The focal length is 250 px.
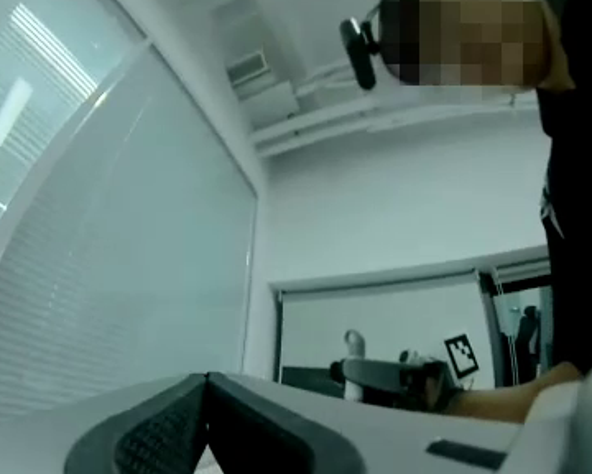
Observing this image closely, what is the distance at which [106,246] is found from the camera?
0.53 m

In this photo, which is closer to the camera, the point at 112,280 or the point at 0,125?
the point at 0,125

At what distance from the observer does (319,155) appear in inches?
84.95

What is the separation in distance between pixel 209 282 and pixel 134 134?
26.31 inches

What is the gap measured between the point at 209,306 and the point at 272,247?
0.85 metres

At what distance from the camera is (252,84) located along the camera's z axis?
1.71 meters

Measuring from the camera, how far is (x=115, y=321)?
0.52 meters

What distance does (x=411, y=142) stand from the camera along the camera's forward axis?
195.6 cm

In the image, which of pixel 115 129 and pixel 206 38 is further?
pixel 206 38

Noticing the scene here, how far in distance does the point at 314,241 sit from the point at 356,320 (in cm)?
56.5

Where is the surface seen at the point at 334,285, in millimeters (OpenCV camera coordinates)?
(253, 306, 1636)

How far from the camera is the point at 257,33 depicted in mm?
1811

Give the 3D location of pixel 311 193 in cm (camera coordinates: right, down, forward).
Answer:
(12.3, -33.1, 195.3)

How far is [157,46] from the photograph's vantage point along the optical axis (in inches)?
34.03

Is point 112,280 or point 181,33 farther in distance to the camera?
point 181,33

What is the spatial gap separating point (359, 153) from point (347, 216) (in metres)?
0.61

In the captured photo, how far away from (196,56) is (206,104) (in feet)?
1.13

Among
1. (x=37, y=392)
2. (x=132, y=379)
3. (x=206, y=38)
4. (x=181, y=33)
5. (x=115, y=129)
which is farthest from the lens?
(x=206, y=38)

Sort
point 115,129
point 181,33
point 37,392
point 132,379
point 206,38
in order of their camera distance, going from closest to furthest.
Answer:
point 37,392 → point 132,379 → point 115,129 → point 181,33 → point 206,38

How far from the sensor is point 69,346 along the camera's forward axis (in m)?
0.37

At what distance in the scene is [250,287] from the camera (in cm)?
137.7

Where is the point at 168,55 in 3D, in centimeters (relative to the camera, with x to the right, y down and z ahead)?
(-52.7, -89.0, 93.8)

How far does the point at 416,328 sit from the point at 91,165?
1.70m
